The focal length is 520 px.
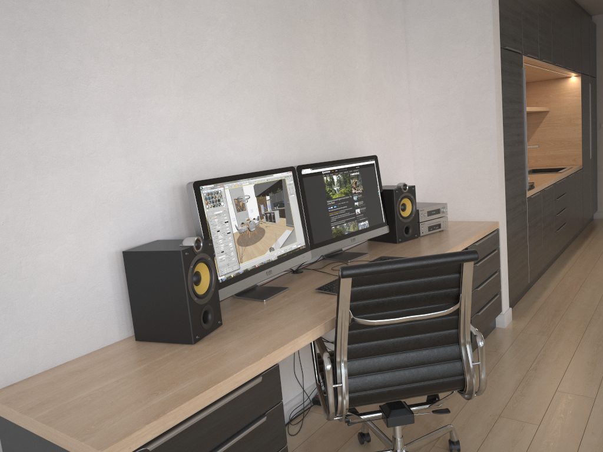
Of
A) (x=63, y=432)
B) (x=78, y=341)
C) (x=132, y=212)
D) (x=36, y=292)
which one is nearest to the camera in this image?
(x=63, y=432)

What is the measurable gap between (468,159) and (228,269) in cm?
219

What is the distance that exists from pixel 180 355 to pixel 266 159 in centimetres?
112

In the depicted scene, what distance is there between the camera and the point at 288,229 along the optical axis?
2.42m

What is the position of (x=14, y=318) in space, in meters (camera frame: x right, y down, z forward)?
(-0.87, 0.28, 1.58)

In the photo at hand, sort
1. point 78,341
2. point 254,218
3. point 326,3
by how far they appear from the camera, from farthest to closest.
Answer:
point 326,3, point 254,218, point 78,341

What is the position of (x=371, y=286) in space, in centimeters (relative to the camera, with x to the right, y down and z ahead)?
(23, 20, 171)

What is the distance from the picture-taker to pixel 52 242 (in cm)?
167

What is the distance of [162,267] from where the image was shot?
1746 mm

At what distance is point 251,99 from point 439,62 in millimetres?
1744

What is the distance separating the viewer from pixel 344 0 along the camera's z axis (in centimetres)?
304

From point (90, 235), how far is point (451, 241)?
2035mm

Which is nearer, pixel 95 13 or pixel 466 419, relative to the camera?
pixel 95 13

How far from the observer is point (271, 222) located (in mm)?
2314

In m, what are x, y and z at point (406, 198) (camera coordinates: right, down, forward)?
(0.63, -0.16, 3.13)

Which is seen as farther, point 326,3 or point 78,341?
point 326,3

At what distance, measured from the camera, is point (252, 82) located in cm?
241

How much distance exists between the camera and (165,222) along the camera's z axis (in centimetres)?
203

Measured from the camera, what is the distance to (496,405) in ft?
8.62

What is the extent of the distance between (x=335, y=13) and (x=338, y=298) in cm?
192

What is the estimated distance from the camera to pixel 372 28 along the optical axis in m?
3.30

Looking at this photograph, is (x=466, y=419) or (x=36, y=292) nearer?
(x=36, y=292)

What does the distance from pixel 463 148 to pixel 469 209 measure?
16.9 inches
